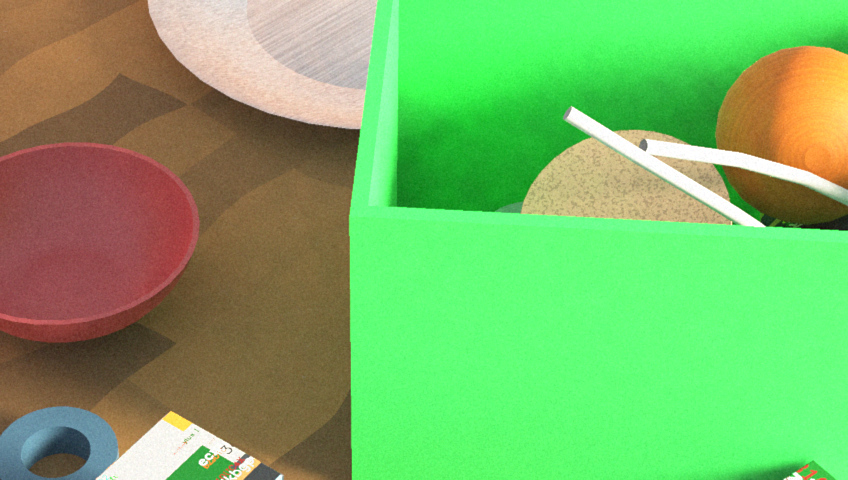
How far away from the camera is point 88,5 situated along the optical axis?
1.321 meters

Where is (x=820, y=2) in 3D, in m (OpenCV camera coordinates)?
(0.191, -0.114, 1.085)

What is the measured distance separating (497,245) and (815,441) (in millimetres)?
183

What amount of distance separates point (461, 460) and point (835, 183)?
0.213 meters

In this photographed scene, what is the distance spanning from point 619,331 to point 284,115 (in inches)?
12.15

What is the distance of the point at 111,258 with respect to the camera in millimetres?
1157

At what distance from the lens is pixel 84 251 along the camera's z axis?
116.1 cm

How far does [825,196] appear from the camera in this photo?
1.032 m

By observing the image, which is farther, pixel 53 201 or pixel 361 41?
pixel 361 41

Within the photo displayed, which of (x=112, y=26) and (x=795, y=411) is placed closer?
(x=795, y=411)

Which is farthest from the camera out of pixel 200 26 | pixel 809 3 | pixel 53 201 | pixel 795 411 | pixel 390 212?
pixel 200 26

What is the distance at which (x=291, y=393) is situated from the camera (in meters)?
1.095

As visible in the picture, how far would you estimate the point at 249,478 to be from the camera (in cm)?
95.3

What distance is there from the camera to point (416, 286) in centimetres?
96.2

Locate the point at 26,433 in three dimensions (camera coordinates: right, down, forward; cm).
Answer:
(-18.5, 9.0, 104.8)

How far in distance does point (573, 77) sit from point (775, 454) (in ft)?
0.734

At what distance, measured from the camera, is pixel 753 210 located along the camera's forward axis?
1.178 meters
